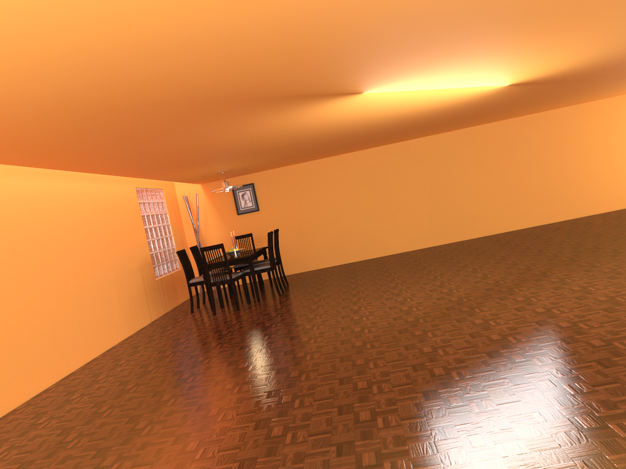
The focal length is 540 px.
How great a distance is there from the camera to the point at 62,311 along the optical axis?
4.83 metres

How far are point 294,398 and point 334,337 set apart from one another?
1.19 metres

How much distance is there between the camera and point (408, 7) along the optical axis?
2182mm

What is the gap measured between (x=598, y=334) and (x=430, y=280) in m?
2.70

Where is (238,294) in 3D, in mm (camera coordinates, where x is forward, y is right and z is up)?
(7635, -1055, -848)

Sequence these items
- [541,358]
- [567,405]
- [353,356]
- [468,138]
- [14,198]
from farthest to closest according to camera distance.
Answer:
[468,138], [14,198], [353,356], [541,358], [567,405]

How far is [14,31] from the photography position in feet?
5.42

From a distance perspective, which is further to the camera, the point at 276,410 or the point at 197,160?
the point at 197,160

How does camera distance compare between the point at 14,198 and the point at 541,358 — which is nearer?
the point at 541,358

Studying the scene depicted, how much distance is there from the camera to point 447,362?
3.04 m

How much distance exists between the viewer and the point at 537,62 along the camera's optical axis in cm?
401

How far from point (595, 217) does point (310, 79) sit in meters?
6.50

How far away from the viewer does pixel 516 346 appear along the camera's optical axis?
10.1ft

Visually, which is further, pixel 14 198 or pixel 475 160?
pixel 475 160

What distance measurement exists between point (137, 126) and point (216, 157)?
92.5 inches

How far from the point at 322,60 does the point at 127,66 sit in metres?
0.97

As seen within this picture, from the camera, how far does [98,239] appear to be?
227 inches

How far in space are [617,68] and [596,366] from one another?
3782mm

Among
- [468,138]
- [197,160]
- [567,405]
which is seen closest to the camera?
[567,405]

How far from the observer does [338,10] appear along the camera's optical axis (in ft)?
6.73

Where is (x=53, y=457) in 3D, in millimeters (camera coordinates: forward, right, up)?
(2828, -1354, -1162)

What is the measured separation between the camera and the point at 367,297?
5.44m

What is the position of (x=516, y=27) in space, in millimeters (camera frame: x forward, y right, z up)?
(2850, 1072, 1091)
